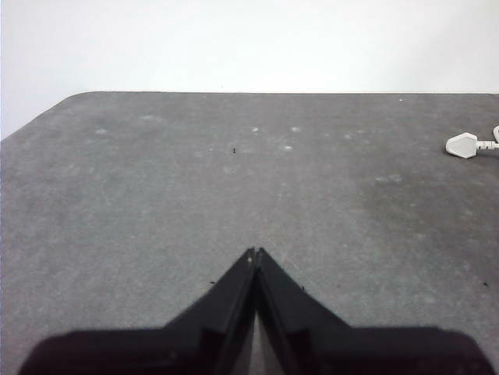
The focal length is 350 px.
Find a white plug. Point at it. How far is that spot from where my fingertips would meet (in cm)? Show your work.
Where the fingertips would meet: pixel (255, 259), depth ≈ 13.3 cm
White plug: pixel (461, 144), depth ≈ 46.9 cm
Ahead = object depth − fingertip depth = 46.9 − 13.3 = 33.6 cm
Right of the fingertips ≈ 27.2 cm
Down from the fingertips ≈ -8.3 cm
Straight-line distance = √(ahead² + right² + down²) = √(33.6² + 27.2² + (-8.3)²) = 44.0 cm
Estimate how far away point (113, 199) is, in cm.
37.8
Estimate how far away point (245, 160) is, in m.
0.461
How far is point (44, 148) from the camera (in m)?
0.486
